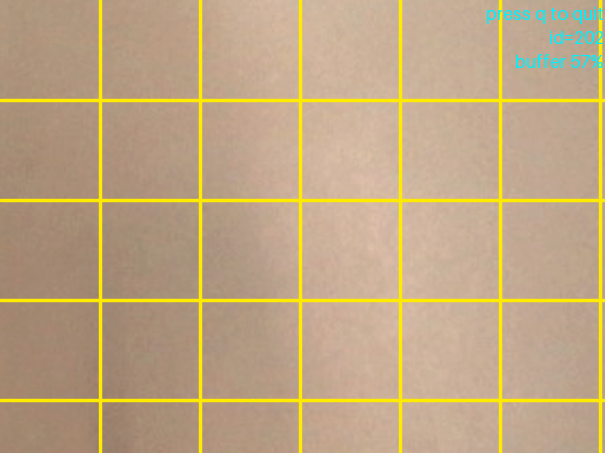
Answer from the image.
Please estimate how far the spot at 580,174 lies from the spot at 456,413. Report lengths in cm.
11.3 centimeters
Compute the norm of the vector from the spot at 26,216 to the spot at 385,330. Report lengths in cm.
17.1 centimeters
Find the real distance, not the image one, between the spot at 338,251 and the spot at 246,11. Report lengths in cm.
14.0 centimeters
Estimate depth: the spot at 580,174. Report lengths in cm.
35.7 centimeters
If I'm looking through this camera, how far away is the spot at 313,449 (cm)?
31.2 centimeters
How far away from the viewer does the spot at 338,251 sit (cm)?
35.0 centimeters
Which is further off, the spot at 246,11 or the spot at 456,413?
the spot at 246,11
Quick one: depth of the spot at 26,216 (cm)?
37.3 centimeters
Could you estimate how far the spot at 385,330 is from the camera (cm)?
33.2 centimeters
